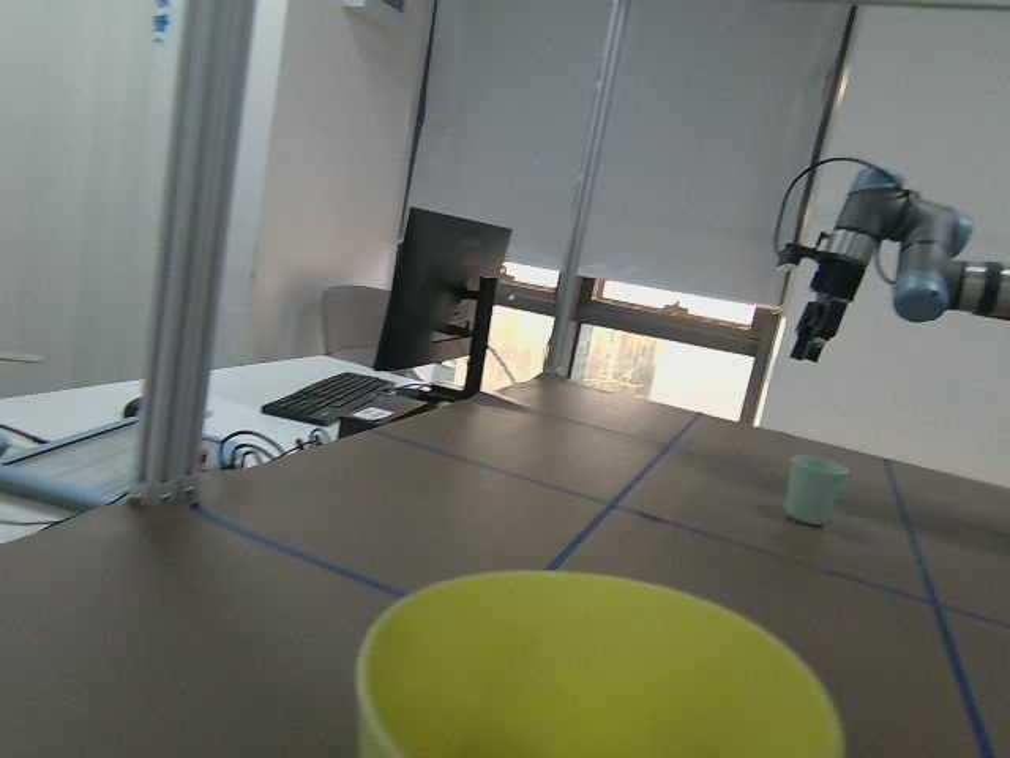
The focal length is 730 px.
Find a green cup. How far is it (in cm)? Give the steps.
Location: (815, 477)
Edges: (810, 525), (821, 458)
Apparent size = √((821 − 810)² + (525 − 458)²) = 68 px
Physical size ≈ 10.4 cm
Distance from the camera = focal length × physical size ÷ apparent size = 730 × 10.4 ÷ 68 = 111.6 cm
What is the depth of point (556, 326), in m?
1.77
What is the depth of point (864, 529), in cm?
107.6
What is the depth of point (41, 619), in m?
0.54
